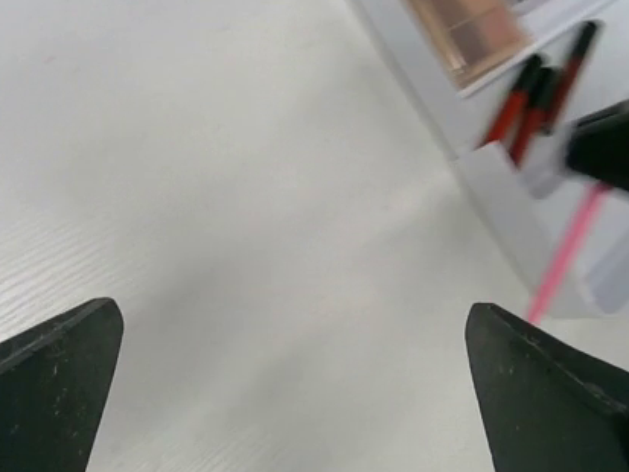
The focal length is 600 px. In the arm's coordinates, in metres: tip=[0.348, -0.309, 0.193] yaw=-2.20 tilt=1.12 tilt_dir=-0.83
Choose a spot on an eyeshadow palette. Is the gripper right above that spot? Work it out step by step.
Eyeshadow palette: at (459, 3)
Spot straight below the gripper: (177, 339)
Error right in the picture ~ 0.162 m
Error up in the picture ~ 0.213 m
Picture right, in the arm's axes = (cos(yaw), sin(yaw)) = (cos(-2.20), sin(-2.20)) = (-0.589, -0.808)
Picture up, in the arm's axes = (-sin(yaw), cos(yaw)) = (0.808, -0.589)
Move = error right * picture right + error up * picture up = 0.162 * (-0.589, -0.808) + 0.213 * (0.808, -0.589) = (0.077, -0.256) m
Goal = tip + move = (0.348, -0.309) + (0.077, -0.256) = (0.425, -0.565) m
Length of the move = sqrt(0.077**2 + (-0.256)**2) = 0.267 m
Lined up (within 0.02 m)? 0.267 >= 0.02, so no
